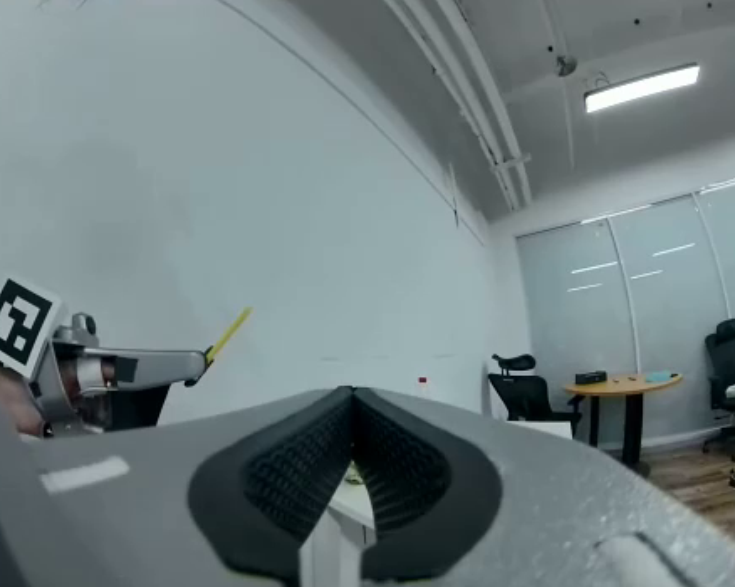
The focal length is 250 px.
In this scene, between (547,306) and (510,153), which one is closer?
(510,153)

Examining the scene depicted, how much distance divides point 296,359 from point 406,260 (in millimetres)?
697

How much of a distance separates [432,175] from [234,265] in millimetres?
1455

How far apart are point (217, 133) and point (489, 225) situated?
2.983 meters

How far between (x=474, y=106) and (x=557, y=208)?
169.7cm

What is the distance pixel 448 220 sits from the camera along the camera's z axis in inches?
66.40

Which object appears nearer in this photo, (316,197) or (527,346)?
(316,197)

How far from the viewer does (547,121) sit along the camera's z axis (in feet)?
6.928

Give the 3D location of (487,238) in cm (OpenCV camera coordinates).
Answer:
(132.7, -58.1, 262.3)

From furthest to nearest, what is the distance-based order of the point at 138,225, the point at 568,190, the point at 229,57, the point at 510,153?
the point at 568,190, the point at 510,153, the point at 229,57, the point at 138,225

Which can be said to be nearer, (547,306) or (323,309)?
(323,309)

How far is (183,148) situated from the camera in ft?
1.422

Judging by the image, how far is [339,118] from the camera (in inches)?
34.87

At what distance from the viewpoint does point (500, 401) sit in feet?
7.348

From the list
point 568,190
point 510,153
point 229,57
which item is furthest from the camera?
point 568,190

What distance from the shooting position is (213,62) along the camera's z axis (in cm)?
47.5

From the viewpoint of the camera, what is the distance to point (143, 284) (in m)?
0.369

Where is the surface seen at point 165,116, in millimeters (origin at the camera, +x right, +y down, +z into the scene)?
(-457, -394, 393)

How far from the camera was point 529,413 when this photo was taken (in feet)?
5.566

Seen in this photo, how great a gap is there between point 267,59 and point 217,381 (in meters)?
0.998

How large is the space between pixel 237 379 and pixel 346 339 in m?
0.350

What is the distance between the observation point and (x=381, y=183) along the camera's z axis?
1.059 meters

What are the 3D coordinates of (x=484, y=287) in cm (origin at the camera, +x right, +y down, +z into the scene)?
(103.5, -4.1, 216.0)
